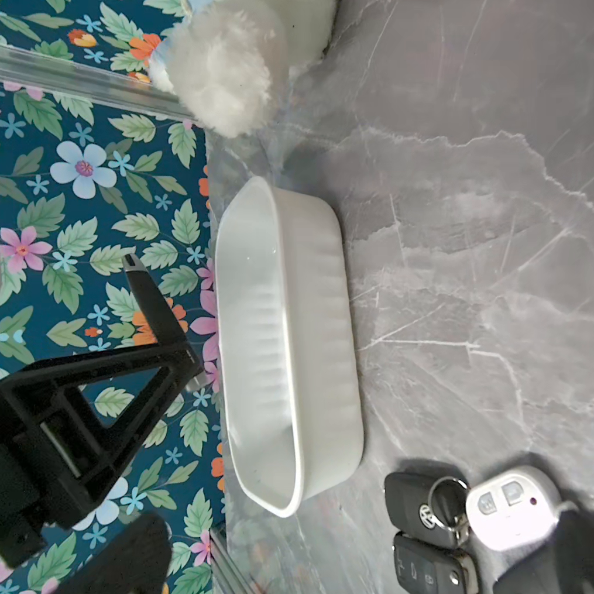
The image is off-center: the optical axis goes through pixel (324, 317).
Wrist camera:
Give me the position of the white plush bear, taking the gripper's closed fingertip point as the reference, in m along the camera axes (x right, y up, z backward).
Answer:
(-0.052, 0.201, -0.134)
